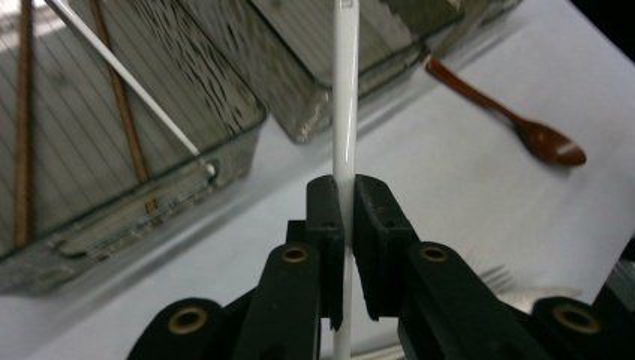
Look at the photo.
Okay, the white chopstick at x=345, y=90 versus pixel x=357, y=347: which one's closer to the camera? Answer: The white chopstick at x=345, y=90
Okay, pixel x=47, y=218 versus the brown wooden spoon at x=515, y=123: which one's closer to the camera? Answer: Pixel x=47, y=218
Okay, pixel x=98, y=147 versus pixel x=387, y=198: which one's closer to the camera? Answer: Pixel x=387, y=198
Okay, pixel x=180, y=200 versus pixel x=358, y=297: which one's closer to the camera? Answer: Pixel x=180, y=200
